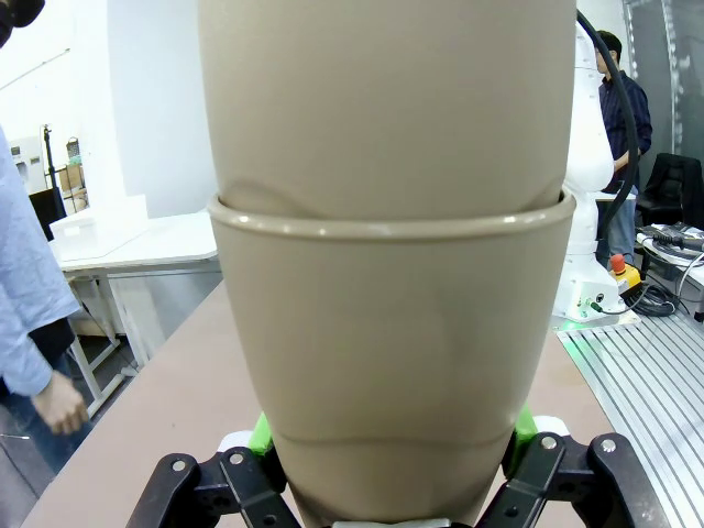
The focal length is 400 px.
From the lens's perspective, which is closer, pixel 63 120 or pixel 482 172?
pixel 482 172

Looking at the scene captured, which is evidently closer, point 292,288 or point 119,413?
point 292,288

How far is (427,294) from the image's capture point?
0.200 ft

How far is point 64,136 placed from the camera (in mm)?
2868

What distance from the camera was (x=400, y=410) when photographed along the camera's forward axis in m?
0.072

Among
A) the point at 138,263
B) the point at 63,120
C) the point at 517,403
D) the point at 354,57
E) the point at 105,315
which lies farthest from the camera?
the point at 63,120

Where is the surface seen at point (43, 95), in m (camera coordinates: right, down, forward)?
(-3.163, -1.798, 2.909)

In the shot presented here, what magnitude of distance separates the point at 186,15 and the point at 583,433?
2.965 meters

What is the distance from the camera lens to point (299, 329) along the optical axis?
2.65 inches

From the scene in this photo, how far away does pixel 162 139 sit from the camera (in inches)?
82.00

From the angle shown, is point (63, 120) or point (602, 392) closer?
point (602, 392)

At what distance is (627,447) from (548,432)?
23mm

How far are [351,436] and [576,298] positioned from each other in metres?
0.858

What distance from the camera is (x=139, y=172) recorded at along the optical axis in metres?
1.889

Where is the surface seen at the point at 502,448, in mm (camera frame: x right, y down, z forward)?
(38, 45, 90)

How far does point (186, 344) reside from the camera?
23.22 inches

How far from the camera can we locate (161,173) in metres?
2.102

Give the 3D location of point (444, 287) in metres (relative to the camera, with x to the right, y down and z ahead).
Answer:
(0.014, 0.003, 0.061)

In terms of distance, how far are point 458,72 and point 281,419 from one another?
76 mm

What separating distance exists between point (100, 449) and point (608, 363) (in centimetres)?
82.6

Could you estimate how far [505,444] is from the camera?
9.0cm

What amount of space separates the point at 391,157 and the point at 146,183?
2274mm

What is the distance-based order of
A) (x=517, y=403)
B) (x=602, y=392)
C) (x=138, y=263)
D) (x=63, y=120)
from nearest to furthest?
(x=517, y=403) → (x=602, y=392) → (x=138, y=263) → (x=63, y=120)
